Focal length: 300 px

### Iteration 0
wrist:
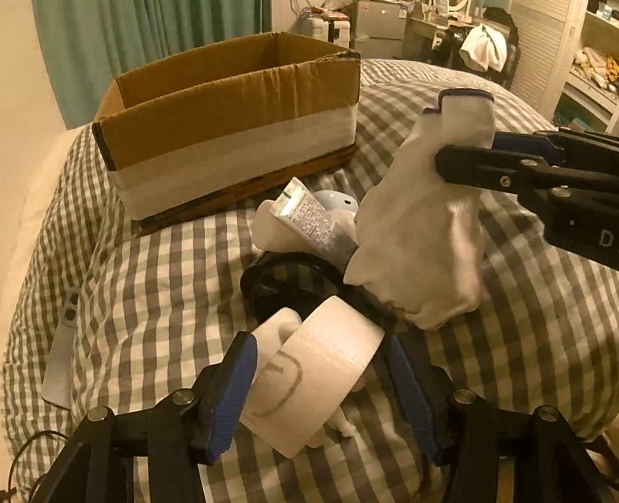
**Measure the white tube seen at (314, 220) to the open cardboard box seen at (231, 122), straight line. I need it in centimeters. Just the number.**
10.2


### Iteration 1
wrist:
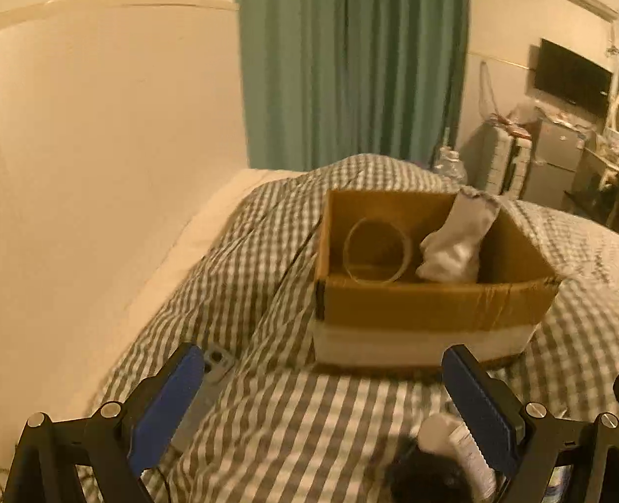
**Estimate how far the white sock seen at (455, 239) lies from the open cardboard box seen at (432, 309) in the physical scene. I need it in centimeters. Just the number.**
15.5

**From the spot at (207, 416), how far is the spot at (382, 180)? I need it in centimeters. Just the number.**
48.7

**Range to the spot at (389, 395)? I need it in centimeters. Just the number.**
25.0

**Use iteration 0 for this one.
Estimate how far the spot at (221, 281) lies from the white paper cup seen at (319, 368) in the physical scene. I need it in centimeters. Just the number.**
12.1

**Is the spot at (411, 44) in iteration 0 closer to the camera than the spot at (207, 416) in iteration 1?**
no

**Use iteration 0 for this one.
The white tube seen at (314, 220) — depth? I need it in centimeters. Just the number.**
18.2

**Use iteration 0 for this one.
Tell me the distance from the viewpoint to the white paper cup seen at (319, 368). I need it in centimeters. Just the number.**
11.1

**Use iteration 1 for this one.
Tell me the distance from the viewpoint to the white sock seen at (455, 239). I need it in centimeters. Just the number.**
33.2

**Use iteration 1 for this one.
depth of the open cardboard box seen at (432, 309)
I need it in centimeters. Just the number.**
21.3

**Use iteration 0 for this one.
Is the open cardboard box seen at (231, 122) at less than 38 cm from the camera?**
yes

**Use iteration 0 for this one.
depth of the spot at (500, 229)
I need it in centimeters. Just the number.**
17.1

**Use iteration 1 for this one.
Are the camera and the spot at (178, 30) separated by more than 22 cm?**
yes

